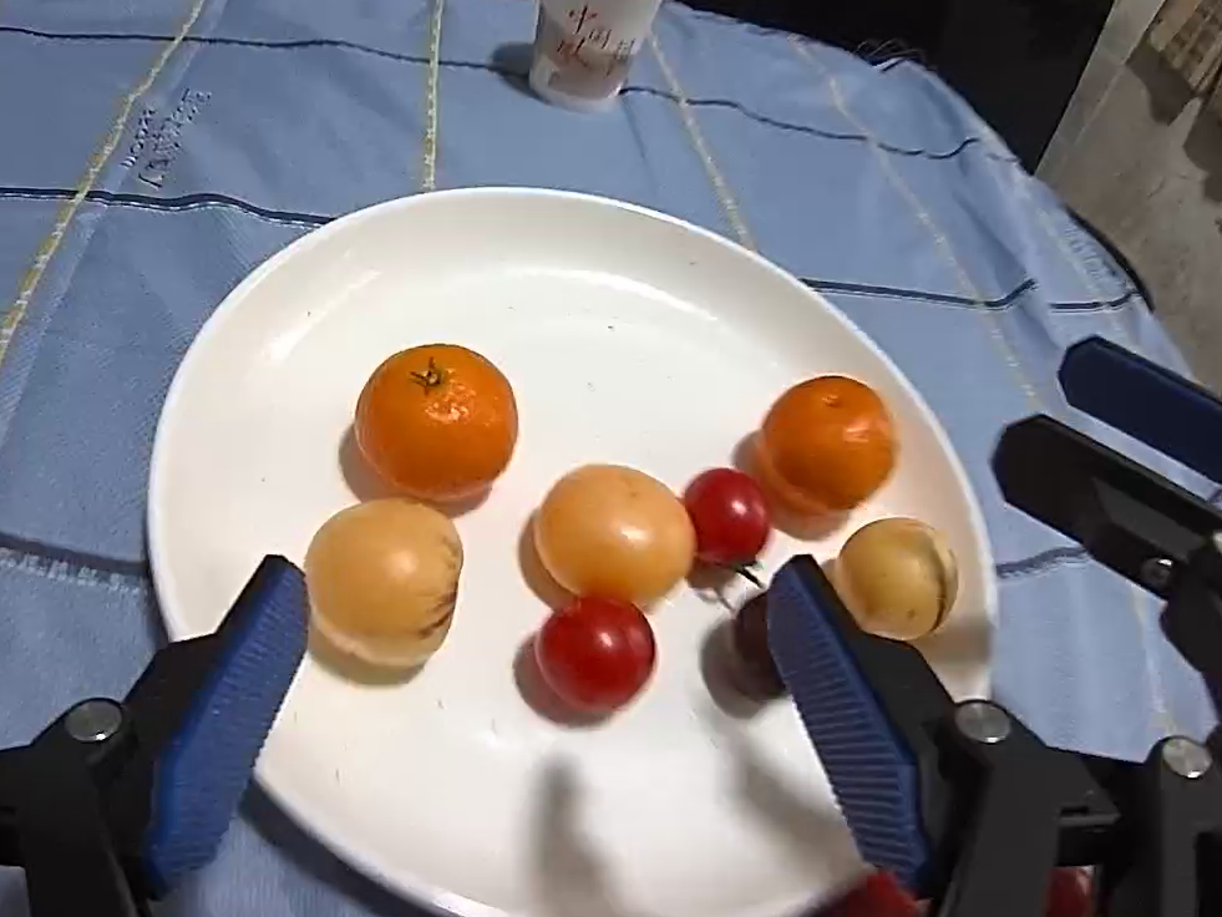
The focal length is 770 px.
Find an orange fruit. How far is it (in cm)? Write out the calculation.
Location: (434, 415)
Opposite edges: (355, 422), (516, 422)
Size in the image = 516 − 355 = 161 px
True size ≈ 4.4 cm
Depth = focal length × true size ÷ size in the image = 770 × 4.4 ÷ 161 = 21.0 cm
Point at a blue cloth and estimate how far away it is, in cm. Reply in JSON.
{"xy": [807, 157], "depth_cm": 45.4}
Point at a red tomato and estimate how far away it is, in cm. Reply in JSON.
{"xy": [593, 652], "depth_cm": 17.5}
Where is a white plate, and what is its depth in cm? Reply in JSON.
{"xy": [642, 337], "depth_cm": 29.1}
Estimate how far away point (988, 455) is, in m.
0.31
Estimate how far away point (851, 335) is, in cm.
28.0
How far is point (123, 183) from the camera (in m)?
0.29
